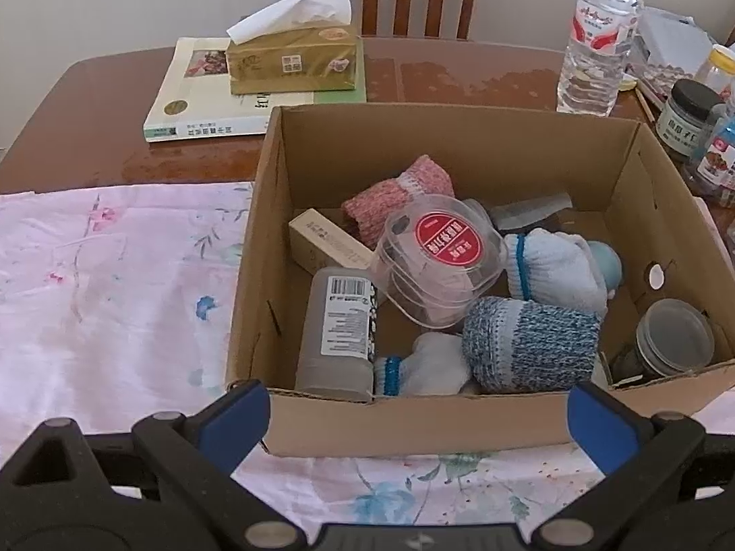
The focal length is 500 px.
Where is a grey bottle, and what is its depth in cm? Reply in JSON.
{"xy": [338, 334], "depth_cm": 27.2}
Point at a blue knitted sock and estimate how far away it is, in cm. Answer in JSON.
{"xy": [533, 344], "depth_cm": 26.7}
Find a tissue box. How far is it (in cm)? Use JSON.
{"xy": [294, 57], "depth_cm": 45.2}
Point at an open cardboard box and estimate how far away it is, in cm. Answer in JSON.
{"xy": [486, 425], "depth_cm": 24.0}
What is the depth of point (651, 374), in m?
0.28
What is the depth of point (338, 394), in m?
0.26
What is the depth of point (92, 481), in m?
0.07
